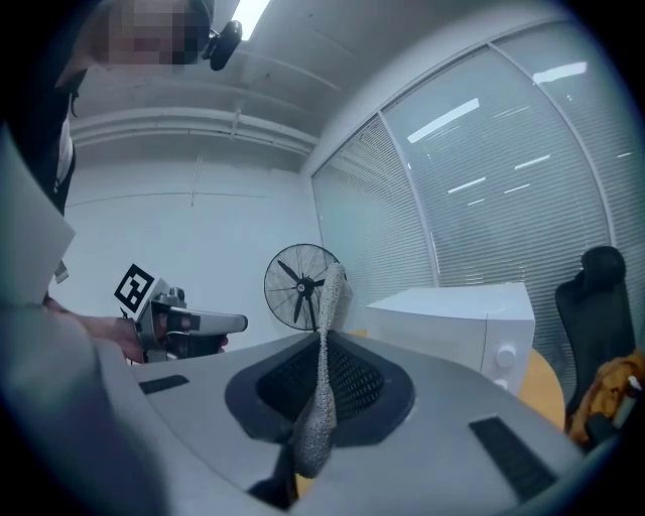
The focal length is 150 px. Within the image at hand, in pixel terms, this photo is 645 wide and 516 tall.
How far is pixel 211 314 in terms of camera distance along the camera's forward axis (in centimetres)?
16.4

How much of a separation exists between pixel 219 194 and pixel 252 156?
683 millimetres

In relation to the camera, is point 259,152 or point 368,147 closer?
point 368,147

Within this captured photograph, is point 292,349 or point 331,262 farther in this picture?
point 331,262

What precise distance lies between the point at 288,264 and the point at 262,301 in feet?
1.554

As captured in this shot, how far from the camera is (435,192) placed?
0.760 meters

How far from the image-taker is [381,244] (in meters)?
1.123

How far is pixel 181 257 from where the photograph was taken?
107.8cm

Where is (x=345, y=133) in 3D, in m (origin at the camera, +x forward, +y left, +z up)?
(1.273, -0.212, 1.243)

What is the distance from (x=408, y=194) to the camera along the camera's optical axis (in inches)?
35.70

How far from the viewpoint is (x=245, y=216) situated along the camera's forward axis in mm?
1454

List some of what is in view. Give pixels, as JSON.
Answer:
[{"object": "grey cloth", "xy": [323, 404]}]

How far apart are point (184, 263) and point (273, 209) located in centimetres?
105.3

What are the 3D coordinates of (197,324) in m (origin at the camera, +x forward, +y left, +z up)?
(0.153, 0.162, -0.085)

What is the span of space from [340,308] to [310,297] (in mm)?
1235

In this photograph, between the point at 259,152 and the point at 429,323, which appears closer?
the point at 429,323

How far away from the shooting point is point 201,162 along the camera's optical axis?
126.8 centimetres

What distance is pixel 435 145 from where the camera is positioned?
2.271 feet
